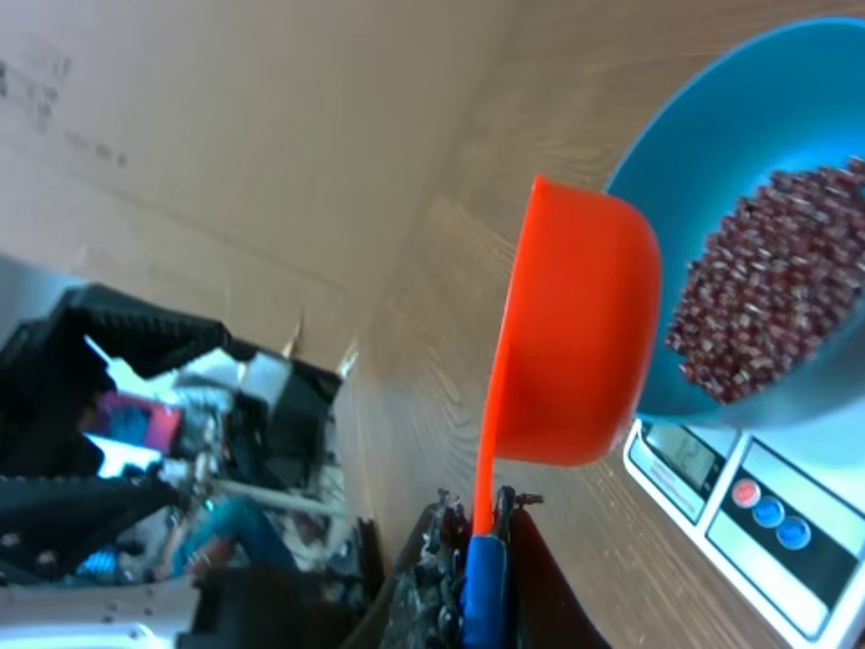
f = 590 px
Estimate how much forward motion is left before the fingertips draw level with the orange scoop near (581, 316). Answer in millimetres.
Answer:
35
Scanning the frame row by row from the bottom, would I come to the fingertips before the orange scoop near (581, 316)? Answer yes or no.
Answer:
Yes.
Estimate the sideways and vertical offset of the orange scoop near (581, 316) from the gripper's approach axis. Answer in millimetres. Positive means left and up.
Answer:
(-17, 24)
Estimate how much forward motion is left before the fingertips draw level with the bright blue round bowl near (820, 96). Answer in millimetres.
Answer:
197
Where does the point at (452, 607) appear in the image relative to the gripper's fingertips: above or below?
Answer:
Below.
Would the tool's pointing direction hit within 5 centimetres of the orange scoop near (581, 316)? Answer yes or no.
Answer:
Yes.
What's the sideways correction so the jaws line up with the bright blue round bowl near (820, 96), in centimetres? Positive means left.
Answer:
-13.9
